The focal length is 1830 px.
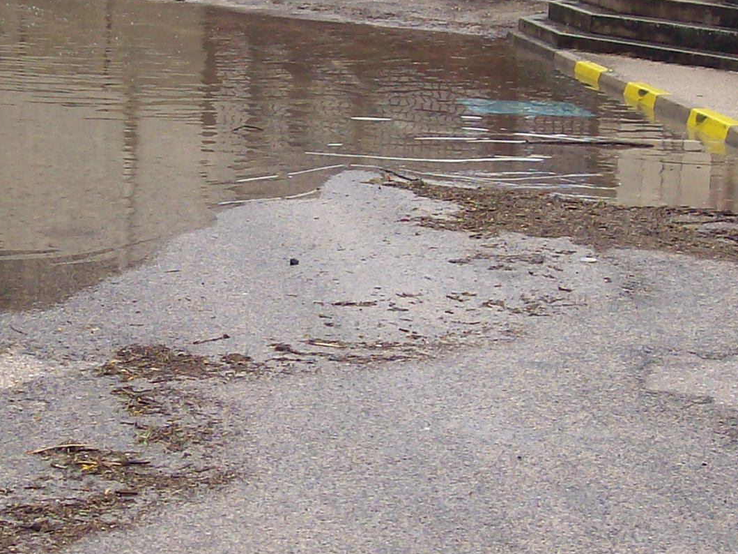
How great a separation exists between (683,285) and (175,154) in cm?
433

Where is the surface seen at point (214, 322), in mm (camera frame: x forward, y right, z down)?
(7611, -643, 188)

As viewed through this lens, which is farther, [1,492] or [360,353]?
[360,353]

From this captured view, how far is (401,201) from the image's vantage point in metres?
10.5

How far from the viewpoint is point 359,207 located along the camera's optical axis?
10287 millimetres

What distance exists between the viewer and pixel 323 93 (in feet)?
51.3

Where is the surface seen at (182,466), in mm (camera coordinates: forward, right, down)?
(5766, -591, 599)

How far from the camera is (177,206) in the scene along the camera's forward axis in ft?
33.3

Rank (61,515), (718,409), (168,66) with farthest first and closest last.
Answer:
(168,66), (718,409), (61,515)

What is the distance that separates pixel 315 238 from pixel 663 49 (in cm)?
1033

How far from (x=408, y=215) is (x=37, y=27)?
11.3 metres

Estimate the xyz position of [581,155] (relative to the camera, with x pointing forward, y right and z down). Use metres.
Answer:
(12.84, 1.46, -0.84)

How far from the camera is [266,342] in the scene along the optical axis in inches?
288

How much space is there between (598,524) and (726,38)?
1366 cm

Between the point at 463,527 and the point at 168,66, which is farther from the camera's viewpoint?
the point at 168,66

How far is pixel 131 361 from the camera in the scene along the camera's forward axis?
6.96 m

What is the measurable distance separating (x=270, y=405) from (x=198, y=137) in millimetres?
6475

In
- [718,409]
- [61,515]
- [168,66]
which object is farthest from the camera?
[168,66]

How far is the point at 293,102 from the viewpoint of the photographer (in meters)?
14.9

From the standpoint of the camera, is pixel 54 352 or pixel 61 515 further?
pixel 54 352

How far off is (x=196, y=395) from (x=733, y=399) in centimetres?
195

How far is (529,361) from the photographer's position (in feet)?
23.5

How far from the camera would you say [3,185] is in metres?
10.5
